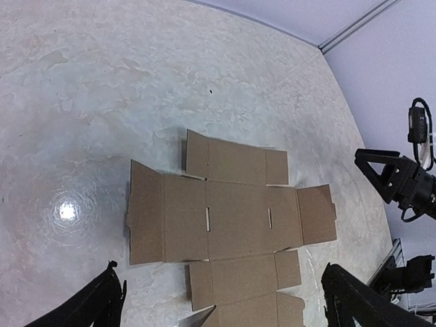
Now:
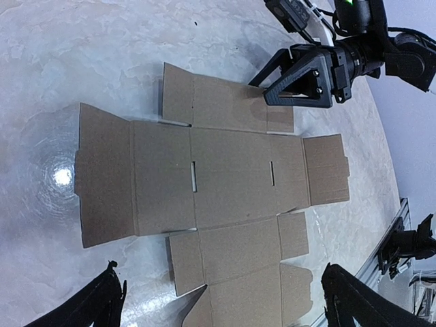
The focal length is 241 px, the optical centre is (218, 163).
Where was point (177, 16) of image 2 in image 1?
[196, 85]
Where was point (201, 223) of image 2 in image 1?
[213, 255]
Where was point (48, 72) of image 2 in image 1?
[94, 127]
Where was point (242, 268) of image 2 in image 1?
[244, 294]
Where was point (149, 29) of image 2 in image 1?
[174, 96]
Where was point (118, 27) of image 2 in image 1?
[150, 93]
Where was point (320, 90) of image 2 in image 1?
moved
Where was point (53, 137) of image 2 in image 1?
[99, 181]
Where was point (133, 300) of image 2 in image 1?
[156, 314]
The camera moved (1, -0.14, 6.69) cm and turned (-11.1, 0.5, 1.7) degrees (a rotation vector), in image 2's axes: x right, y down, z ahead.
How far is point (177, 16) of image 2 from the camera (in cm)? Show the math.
Same point in image 1: (196, 85)
Lens distortion: too large to triangulate
Depth ≈ 26.3 cm
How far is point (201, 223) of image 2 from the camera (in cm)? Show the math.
Same point in image 1: (213, 255)
Lens distortion: too large to triangulate
Depth ≈ 23.2 cm
